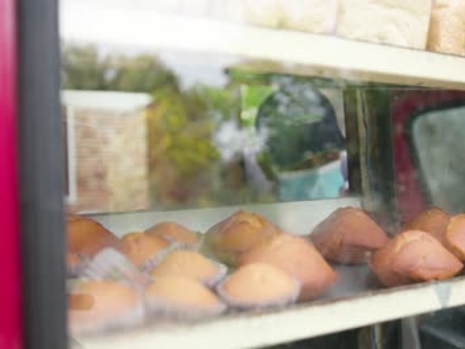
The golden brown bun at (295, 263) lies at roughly 82.4 centimeters from the camera.
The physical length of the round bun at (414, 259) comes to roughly 9.0 centimeters.
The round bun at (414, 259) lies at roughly 86.4 centimeters from the camera.
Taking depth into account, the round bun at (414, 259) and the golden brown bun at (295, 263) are 13.2 centimeters apart.
